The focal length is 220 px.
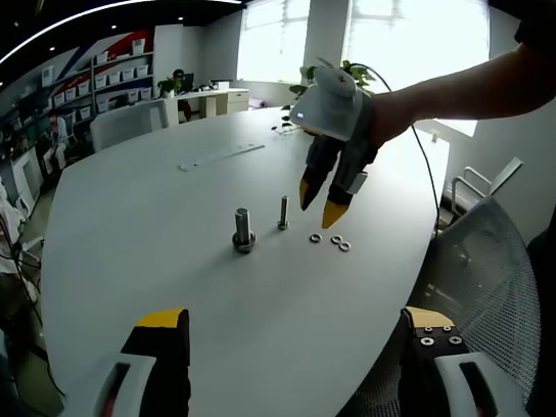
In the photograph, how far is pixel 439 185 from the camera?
0.597m

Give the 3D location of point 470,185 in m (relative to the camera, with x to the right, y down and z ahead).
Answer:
(1.200, -0.164, 0.951)

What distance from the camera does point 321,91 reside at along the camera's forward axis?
19.3 centimetres

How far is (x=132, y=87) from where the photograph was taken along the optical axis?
11.666 ft

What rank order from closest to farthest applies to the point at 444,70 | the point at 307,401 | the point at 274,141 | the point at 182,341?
the point at 182,341 → the point at 307,401 → the point at 274,141 → the point at 444,70

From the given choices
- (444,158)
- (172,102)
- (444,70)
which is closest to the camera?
(444,158)

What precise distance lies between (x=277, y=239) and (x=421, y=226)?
32.0cm

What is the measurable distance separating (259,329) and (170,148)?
0.704 meters

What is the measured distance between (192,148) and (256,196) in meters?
0.399

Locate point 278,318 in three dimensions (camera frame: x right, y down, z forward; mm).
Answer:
(-1, 131, 235)

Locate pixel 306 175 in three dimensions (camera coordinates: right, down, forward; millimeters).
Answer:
(41, -49, 312)

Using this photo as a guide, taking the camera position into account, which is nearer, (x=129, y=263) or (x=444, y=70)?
(x=129, y=263)

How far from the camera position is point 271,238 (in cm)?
35.0

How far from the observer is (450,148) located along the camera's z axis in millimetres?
1811

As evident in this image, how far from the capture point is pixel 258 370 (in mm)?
179

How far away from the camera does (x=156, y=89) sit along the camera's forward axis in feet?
13.050

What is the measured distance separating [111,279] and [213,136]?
69.2cm

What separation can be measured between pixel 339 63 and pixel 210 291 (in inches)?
122.83

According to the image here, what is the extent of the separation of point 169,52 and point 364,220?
5762 millimetres

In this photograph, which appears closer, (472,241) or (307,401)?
(307,401)

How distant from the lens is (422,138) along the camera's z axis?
128.3 cm

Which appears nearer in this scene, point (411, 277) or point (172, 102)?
point (411, 277)

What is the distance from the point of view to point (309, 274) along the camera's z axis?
293mm
